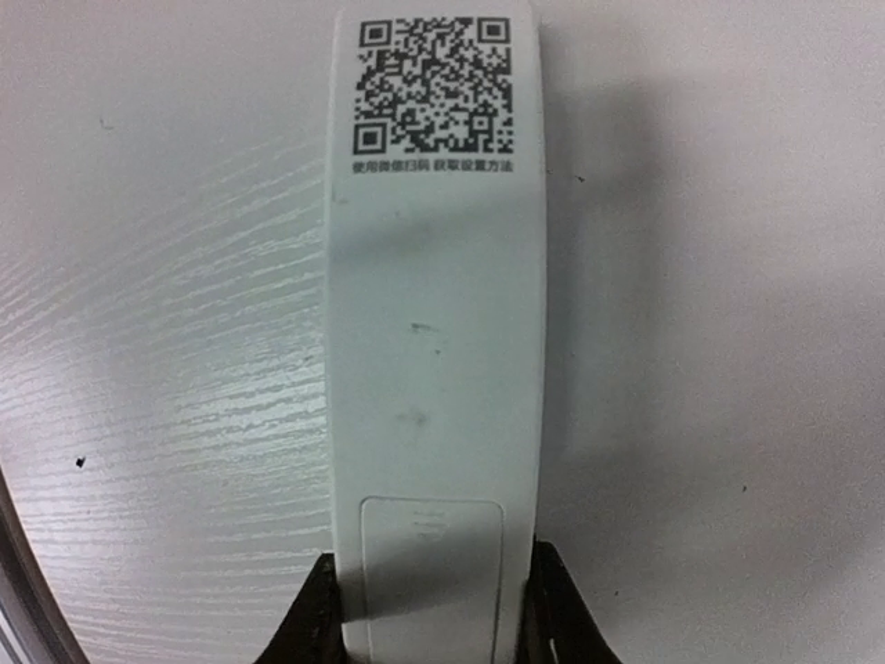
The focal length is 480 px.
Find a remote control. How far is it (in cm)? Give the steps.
Location: (436, 346)
Edge pixels: (327, 332), (545, 332)
Size in the image = 545 - 327 = 218 px
Physical size ≈ 3.4 cm
Depth = focal length * physical size / size in the image = 480 * 3.4 / 218 = 7.5 cm
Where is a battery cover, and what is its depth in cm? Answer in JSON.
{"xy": [432, 567], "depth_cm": 7.5}
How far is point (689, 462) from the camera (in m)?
0.09
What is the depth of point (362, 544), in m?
0.08
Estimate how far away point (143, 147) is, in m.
0.10
